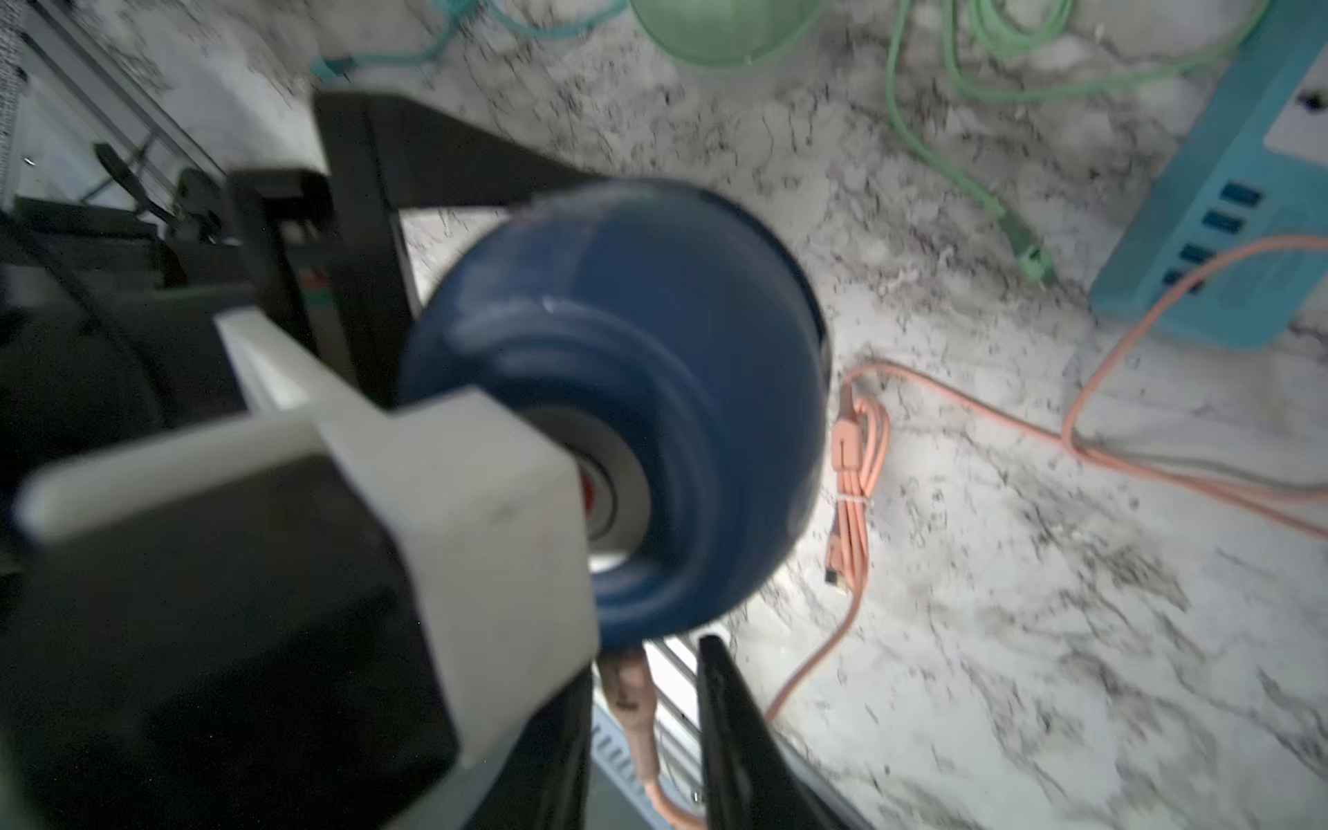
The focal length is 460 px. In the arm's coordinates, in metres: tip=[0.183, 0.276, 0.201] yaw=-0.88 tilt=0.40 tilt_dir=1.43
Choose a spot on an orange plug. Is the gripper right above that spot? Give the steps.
Orange plug: pixel (628, 689)
Going straight down, the gripper lands at: (650, 667)
Error right in the picture ≈ -0.004 m
Error up in the picture ≈ -0.003 m
Picture right, in the arm's axes = (cos(yaw), sin(yaw)) = (cos(-0.88), sin(-0.88)) = (0.637, -0.771)
Picture up, in the arm's axes = (-sin(yaw), cos(yaw)) = (0.771, 0.637)
Move = error right × picture right + error up × picture up = -0.004 × (0.637, -0.771) + (-0.003) × (0.771, 0.637) = (-0.005, 0.001) m
Goal = tip + move = (0.183, 0.276) + (-0.005, 0.001) = (0.178, 0.277) m
Distance to move = √((-0.005)² + 0.001²) = 0.005 m
Lined up (within 0.02 m)? 0.005 < 0.02, so yes
